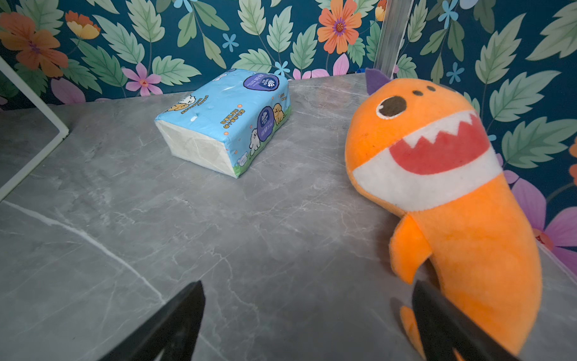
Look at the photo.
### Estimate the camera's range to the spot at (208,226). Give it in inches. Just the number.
8.5

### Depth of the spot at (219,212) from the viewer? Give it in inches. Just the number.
8.9

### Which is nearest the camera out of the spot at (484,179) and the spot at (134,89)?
spot at (484,179)

